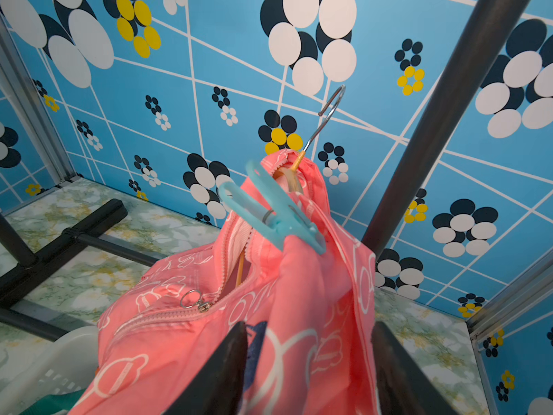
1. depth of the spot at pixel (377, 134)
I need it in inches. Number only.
15.7
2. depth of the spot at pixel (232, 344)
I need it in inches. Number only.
3.3
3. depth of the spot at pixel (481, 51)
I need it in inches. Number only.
4.6
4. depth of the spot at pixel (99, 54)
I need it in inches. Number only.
20.9
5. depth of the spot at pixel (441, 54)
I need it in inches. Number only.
12.1
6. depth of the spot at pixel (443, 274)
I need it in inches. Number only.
20.3
